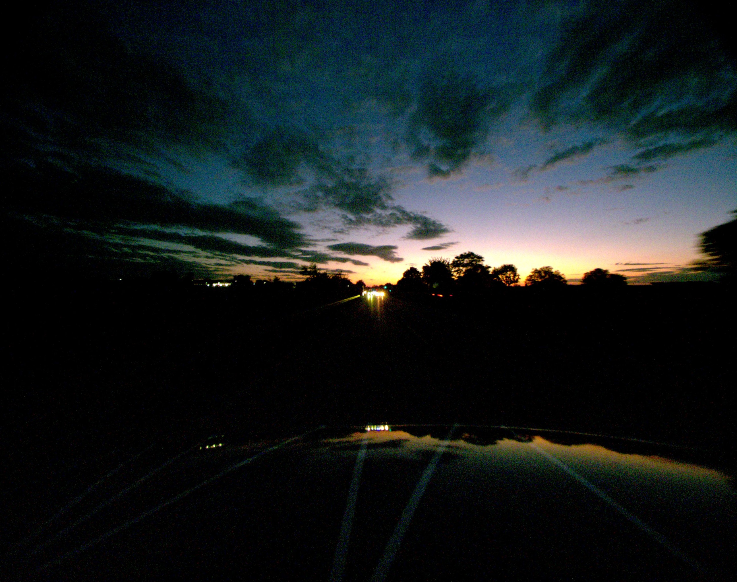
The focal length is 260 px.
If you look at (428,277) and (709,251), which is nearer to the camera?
(709,251)

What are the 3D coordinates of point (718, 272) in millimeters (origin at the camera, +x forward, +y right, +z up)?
(20065, 27051, 1697)

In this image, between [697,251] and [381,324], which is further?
[697,251]

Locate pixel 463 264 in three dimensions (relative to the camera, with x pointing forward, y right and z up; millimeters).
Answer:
(55645, 20206, 6389)

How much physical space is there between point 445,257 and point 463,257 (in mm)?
17688

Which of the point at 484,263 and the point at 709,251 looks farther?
the point at 484,263

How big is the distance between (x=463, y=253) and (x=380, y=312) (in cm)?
4651

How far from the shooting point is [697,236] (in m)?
20.4

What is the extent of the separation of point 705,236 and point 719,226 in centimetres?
500

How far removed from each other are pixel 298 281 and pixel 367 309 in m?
53.1

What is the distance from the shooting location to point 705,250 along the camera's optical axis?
1911 cm

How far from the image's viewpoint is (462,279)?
5612cm

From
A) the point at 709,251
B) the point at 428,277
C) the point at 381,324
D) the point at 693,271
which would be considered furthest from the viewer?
the point at 428,277

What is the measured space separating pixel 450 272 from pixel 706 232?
55550 millimetres

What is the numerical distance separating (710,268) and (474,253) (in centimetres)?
3649

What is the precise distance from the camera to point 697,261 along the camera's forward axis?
805 inches

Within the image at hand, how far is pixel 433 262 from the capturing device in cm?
7571

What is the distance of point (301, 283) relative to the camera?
7703 cm

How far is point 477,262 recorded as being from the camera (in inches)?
2192

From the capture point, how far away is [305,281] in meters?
77.7

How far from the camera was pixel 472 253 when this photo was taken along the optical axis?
56886mm

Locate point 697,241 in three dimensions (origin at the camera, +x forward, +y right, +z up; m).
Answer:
(21.31, 26.96, 4.32)

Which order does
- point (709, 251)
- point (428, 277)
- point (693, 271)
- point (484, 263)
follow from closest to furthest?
point (709, 251) < point (693, 271) < point (484, 263) < point (428, 277)
